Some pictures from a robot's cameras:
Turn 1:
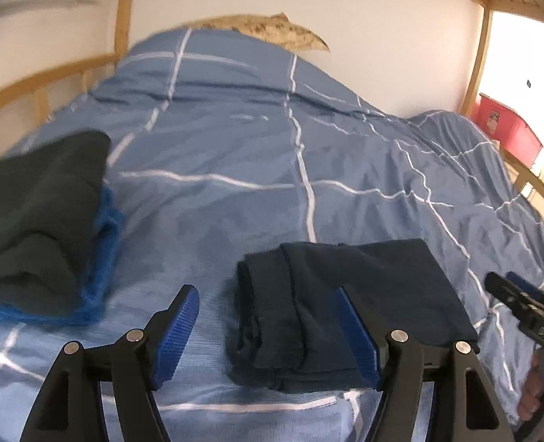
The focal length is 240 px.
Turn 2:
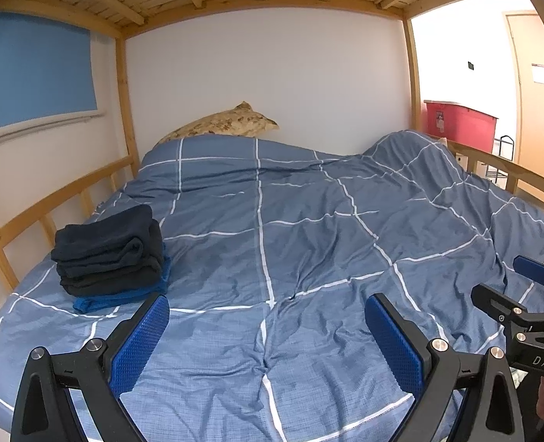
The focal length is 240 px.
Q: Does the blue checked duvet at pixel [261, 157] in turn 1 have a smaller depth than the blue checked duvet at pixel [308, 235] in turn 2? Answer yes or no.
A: Yes.
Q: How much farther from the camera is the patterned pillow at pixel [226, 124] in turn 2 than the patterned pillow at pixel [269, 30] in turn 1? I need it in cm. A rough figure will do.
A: 44cm.
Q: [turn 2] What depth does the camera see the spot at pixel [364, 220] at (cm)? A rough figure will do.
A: 68cm.
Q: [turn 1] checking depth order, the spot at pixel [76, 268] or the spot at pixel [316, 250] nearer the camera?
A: The spot at pixel [76, 268].
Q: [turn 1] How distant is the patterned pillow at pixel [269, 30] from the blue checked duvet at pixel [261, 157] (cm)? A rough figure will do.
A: 53cm.
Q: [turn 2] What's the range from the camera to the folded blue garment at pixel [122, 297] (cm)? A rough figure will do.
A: 41cm.
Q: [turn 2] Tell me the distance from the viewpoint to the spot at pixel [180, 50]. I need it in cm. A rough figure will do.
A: 109cm.
